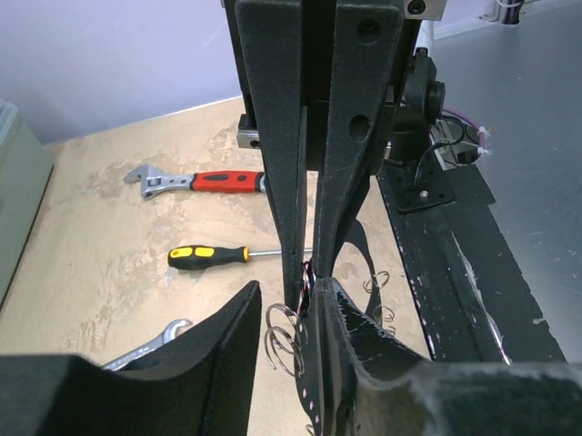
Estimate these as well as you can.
What's the range from the camera to the point at <196, 345>?
3.4 in.
I'm trying to figure out if the point at <497, 204> or the point at <453, 41> is closer to the camera. Which?
The point at <497, 204>.
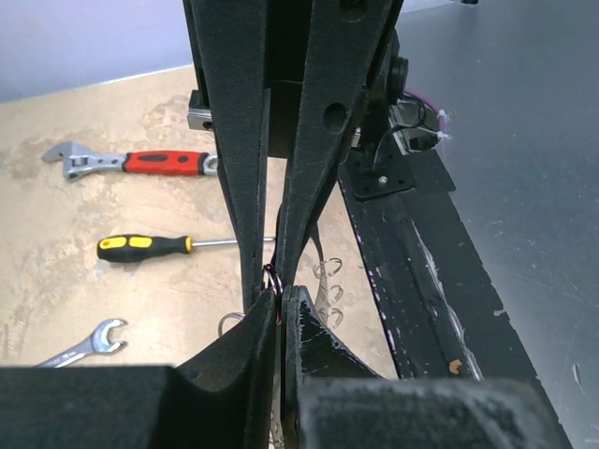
What's the range from the camera to the point at <532, 238>?
15.9 in.
I'm trying to figure out if the point at <120, 210> or the point at <314, 111> is closer to the camera. Which?
The point at <314, 111>.
